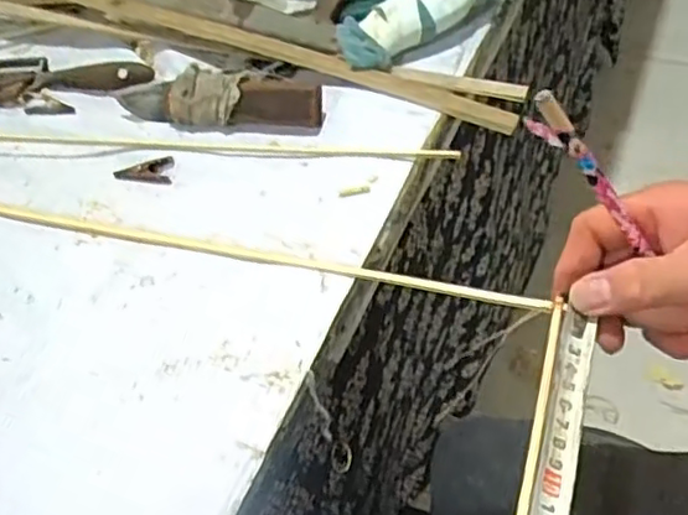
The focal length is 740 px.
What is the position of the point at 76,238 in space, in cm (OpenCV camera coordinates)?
(-16.7, -1.2, 45.8)

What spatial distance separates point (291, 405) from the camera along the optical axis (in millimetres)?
362

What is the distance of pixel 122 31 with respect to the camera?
599 millimetres

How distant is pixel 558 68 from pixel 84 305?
0.875 meters

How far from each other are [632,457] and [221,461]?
0.304m

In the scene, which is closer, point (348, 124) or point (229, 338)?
point (229, 338)

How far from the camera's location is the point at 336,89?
52.3 centimetres

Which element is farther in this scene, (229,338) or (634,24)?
(634,24)

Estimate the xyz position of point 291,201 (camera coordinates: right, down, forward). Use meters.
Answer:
(-0.032, -0.035, 0.458)

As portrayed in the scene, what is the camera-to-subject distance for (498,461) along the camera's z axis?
53.9 cm

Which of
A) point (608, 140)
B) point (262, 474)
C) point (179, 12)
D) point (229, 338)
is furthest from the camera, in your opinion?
point (608, 140)

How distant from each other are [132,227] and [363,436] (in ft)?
0.719

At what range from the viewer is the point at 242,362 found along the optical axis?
0.380 meters

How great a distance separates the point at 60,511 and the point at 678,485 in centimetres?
37.0

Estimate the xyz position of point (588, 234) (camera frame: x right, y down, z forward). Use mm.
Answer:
(126, -12, 380)

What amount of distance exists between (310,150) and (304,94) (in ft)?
0.125

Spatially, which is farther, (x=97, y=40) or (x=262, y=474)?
(x=97, y=40)

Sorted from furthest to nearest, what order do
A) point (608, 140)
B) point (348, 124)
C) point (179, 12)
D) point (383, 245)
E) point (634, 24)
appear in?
point (634, 24) > point (608, 140) > point (179, 12) > point (348, 124) > point (383, 245)

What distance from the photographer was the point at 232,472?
34.0cm

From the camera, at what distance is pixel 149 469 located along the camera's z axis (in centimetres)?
34.6

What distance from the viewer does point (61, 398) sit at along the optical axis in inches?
14.92

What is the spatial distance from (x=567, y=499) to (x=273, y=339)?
0.533 ft

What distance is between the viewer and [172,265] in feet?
1.415
